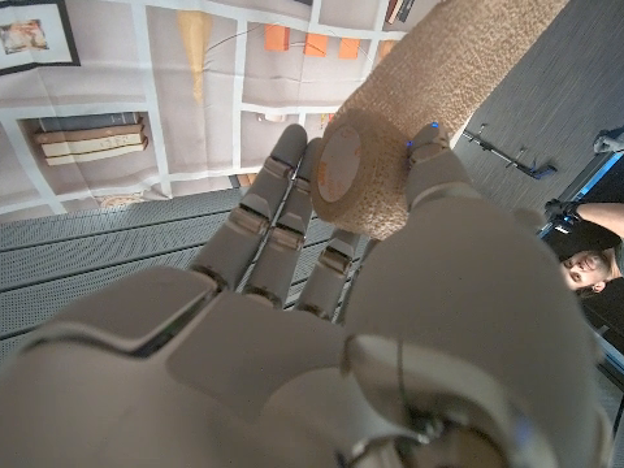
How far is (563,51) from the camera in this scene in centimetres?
148.5

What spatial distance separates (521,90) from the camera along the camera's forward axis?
167.0 centimetres

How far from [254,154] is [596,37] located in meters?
1.832

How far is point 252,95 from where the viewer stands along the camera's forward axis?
637 millimetres

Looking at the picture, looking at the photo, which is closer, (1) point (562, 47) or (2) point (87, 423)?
(2) point (87, 423)

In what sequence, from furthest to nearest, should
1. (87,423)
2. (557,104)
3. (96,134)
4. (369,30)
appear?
(557,104) > (369,30) > (96,134) > (87,423)

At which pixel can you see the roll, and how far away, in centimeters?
(364, 169), 11.1 centimeters

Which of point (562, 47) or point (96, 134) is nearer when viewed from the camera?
point (96, 134)

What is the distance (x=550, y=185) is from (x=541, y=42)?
734 mm

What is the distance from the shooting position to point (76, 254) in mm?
1271

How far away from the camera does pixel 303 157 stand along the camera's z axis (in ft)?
0.455

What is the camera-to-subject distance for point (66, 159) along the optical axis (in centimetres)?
54.1

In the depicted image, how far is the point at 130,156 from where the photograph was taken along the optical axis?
597mm

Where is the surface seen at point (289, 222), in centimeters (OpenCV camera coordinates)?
(-0.9, -0.4, 12.6)

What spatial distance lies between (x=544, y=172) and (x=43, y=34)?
213.6 cm

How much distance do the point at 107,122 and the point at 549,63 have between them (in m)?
2.067

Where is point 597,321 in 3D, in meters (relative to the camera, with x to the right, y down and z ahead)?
(1.633, 0.464, 1.529)

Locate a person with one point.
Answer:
(619, 247)

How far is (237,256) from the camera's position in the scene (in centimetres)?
10.0
